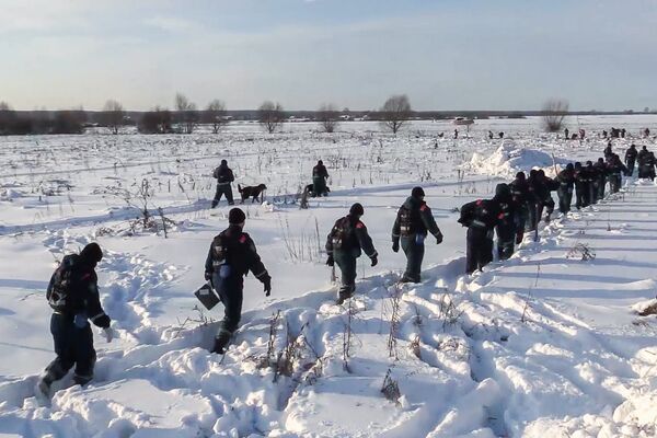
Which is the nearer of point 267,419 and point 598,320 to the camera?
point 267,419

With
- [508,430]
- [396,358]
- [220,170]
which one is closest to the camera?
[508,430]

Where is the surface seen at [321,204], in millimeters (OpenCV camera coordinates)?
(-198, -410, 15719)

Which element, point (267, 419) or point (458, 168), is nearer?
point (267, 419)

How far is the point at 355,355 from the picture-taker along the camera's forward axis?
19.3ft

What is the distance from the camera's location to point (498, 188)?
391 inches

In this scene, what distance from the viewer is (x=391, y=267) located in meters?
9.38

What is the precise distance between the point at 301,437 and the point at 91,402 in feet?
6.39

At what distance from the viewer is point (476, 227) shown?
8.94m

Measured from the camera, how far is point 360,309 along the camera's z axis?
23.4ft

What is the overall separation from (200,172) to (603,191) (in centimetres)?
1554

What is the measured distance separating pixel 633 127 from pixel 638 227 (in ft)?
202

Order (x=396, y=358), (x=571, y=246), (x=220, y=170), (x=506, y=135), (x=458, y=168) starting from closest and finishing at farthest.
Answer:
1. (x=396, y=358)
2. (x=571, y=246)
3. (x=220, y=170)
4. (x=458, y=168)
5. (x=506, y=135)

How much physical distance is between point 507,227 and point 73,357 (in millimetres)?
7157

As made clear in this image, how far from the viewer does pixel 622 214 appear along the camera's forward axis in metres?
14.3

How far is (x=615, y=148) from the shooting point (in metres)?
36.0

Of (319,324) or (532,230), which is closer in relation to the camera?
(319,324)

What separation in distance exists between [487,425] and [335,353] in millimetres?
1717

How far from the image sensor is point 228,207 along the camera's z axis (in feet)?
52.3

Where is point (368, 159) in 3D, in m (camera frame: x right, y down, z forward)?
(2.11, -3.15, 29.88)

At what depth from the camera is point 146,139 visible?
5153 cm

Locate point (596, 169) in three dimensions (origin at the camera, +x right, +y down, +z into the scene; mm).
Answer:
(7780, -1448, 16453)

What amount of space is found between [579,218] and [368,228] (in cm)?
526
